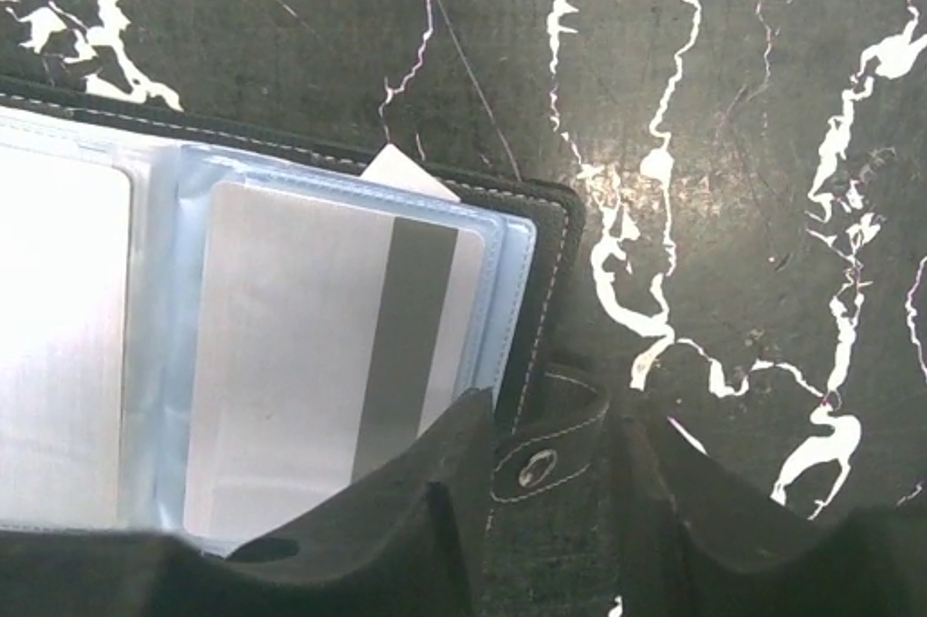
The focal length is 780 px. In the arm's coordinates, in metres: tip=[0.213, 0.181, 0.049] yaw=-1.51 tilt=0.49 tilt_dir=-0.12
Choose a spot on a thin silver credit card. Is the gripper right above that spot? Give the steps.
Thin silver credit card: at (338, 289)
Where the gripper would land: (535, 333)
Offset right in the picture ≈ -0.041 m
Offset up in the picture ≈ 0.017 m
Picture right, in the arm's axes = (cos(yaw), sin(yaw)) = (cos(-1.51), sin(-1.51)) = (0.061, -0.998)
Picture up, in the arm's axes = (-sin(yaw), cos(yaw)) = (0.998, 0.061)
Move = offset right · picture right + offset up · picture up = -0.041 · (0.061, -0.998) + 0.017 · (0.998, 0.061) = (0.014, 0.042) m
New position = tip + move = (0.213, 0.181) + (0.014, 0.042) = (0.227, 0.223) m
Length of the move = √(0.014² + 0.042²) = 0.044 m
Lined up (within 0.02 m)? 0.044 ≥ 0.02, so no
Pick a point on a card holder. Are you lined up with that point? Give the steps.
Card holder: at (62, 269)
Where the gripper would land: (535, 333)
Offset right in the picture ≈ -0.093 m
Offset up in the picture ≈ 0.024 m
Picture right, in the arm's axes = (cos(yaw), sin(yaw)) = (cos(-1.51), sin(-1.51)) = (0.061, -0.998)
Picture up, in the arm's axes = (-sin(yaw), cos(yaw)) = (0.998, 0.061)
Move = offset right · picture right + offset up · picture up = -0.093 · (0.061, -0.998) + 0.024 · (0.998, 0.061) = (0.018, 0.094) m
New position = tip + move = (0.213, 0.181) + (0.018, 0.094) = (0.231, 0.275) m
Length of the move = √(0.018² + 0.094²) = 0.096 m
Lined up (within 0.02 m)? 0.096 ≥ 0.02, so no
